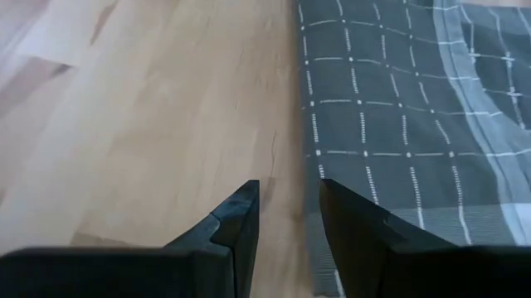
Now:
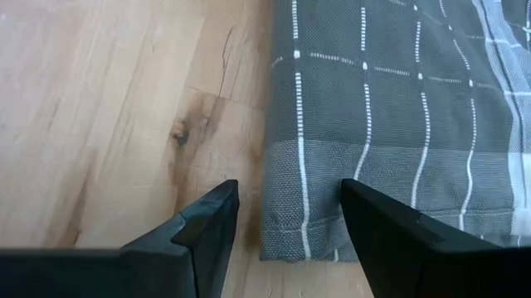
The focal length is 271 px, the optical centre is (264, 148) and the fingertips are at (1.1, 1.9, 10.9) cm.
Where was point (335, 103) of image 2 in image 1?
[346, 183]
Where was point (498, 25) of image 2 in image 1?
[477, 99]
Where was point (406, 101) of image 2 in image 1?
[399, 175]
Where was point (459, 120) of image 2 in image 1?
[444, 184]
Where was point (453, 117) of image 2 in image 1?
[438, 182]
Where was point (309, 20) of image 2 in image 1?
[324, 126]
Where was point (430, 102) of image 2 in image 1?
[417, 173]
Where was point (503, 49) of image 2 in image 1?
[482, 119]
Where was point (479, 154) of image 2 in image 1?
[470, 208]
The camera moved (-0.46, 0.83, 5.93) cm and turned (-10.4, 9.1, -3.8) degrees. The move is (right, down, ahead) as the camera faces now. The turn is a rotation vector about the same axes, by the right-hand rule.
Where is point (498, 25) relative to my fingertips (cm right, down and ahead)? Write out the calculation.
In image 1: (477, 99)
Lens distortion: small
Without the rotation = (477, 99) rotated by (10.4, -9.1, 3.8) degrees = (426, 66)
Shift in x = 426 - 498 = -72 px
Pixels from centre = 426 - 264 = 162 px
Depth = (focal length * move right - pixels from centre * move ahead) / shift = (271 * (-0.46) - 162 * 5.93) / (-72) = (-124.66 - 960.66) / (-72) = -1085.32 / (-72) = 15.1 cm
Right of the camera: about 13.2 cm
Down from the camera: about -7.0 cm
From the fingertips = (right, down, depth) - fingertips = (13.2, -7.0, 15.1) - (1.1, 1.9, 10.9) = (12.1, -8.9, 4.2) cm
Would the fingertips close on that exact spot? no
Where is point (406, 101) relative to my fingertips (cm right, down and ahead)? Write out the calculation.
In image 1: (399, 175)
Lens distortion: small
Without the rotation = (399, 175) rotated by (10.4, -9.1, 3.8) degrees = (348, 132)
Shift in x = 348 - 406 = -58 px
Pixels from centre = 348 - 264 = 84 px
Depth = (focal length * move right - pixels from centre * move ahead) / shift = (271 * (-0.46) - 84 * 5.93) / (-58) = (-124.66 - 498.12) / (-58) = -622.78 / (-58) = 10.7 cm
Right of the camera = (x - centre x) * depth / focal length = (406 - 264) * 10.7 / 271 = 5.6 cm
Down from the camera = (y - centre y) * depth / focal length = (101 - 148) * 10.7 / 271 = -1.9 cm
From the fingertips = (right, down, depth) - fingertips = (5.6, -1.9, 10.7) - (1.1, 1.9, 10.9) = (4.5, -3.8, -0.2) cm
Would the fingertips close on that exact spot? no
